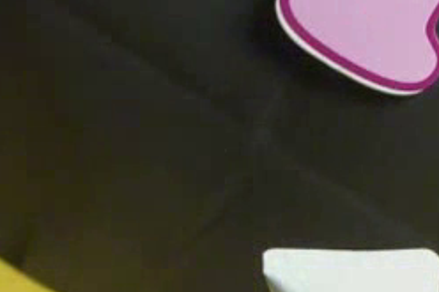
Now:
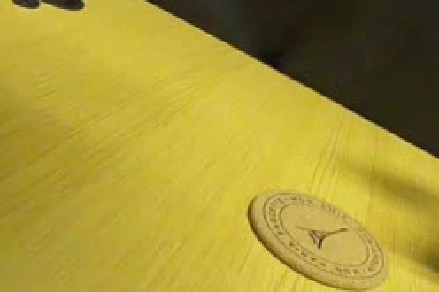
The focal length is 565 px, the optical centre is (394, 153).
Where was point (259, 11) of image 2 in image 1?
out of view
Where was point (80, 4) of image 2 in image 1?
out of view
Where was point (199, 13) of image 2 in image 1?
out of view
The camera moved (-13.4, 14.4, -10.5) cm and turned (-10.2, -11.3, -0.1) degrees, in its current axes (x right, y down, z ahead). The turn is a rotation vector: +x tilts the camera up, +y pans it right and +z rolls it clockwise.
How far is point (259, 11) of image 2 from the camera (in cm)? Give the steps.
Same point in image 1: out of view, so can't triangulate
Estimated depth ≈ 55.4 cm
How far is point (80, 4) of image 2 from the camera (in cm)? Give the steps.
Same point in image 1: out of view, so can't triangulate
Estimated depth ≈ 43.8 cm
